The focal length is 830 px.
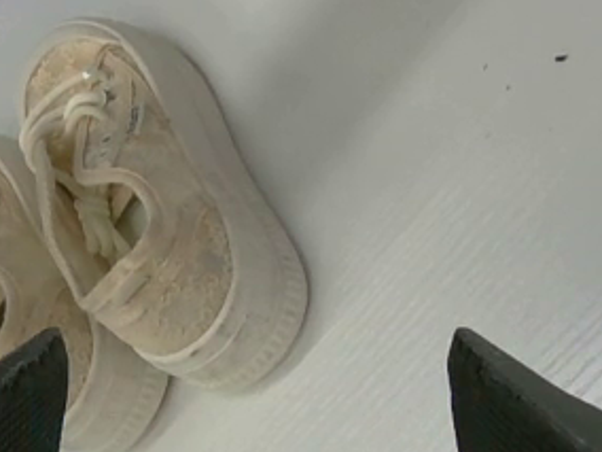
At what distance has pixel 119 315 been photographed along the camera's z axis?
0.326 m

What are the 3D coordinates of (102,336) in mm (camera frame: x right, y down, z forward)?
(-91, 51, 378)

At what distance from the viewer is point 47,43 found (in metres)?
0.463

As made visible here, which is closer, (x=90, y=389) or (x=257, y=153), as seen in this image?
(x=90, y=389)

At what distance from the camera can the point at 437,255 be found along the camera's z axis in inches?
13.29

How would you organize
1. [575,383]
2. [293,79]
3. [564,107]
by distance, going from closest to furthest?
1. [575,383]
2. [564,107]
3. [293,79]

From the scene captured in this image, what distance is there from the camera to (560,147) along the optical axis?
319 mm

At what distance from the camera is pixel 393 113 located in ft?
1.220

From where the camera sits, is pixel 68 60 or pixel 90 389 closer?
pixel 90 389

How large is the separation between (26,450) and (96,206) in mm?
259

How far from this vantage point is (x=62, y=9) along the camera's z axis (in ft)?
1.851

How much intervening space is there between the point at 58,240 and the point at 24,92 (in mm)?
142

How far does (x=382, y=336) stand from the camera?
341 mm

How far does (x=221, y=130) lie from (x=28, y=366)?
30.1 centimetres

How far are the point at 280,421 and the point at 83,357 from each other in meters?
0.094

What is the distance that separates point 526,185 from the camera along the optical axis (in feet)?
1.061

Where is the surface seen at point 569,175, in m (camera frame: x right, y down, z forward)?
(0.100, -0.019, 0.315)

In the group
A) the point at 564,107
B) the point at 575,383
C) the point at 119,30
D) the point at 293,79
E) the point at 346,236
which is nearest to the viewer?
the point at 575,383

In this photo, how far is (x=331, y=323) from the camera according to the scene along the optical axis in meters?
0.358

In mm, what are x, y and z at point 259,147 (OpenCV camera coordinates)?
(-21, -39, 414)

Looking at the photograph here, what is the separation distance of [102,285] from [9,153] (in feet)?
0.652

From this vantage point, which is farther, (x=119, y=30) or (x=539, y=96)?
(x=119, y=30)

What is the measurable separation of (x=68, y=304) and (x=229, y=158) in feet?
0.340
